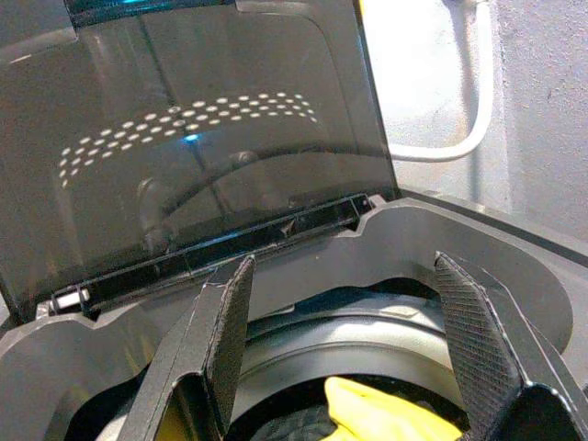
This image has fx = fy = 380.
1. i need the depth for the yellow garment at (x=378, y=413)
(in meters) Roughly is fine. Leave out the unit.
0.40
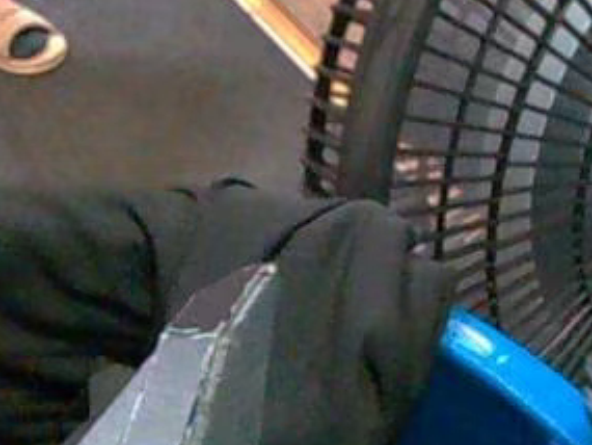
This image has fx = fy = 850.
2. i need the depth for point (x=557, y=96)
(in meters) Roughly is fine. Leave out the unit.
0.30
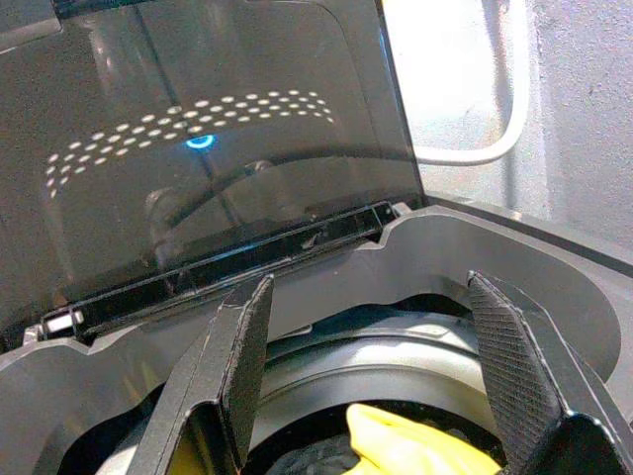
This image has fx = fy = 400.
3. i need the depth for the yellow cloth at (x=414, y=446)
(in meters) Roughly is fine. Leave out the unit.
0.39
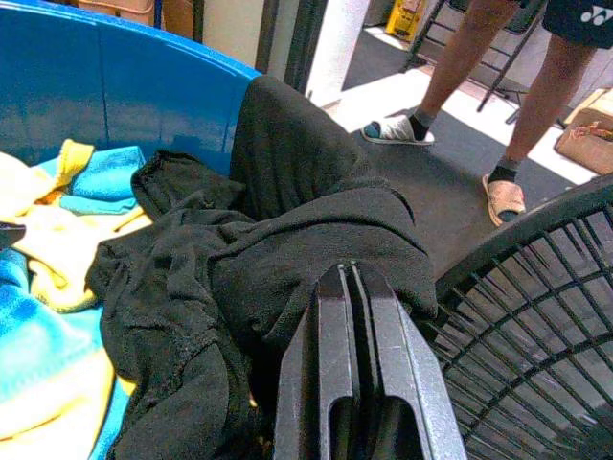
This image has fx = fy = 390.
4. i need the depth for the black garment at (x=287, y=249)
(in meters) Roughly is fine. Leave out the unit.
0.14
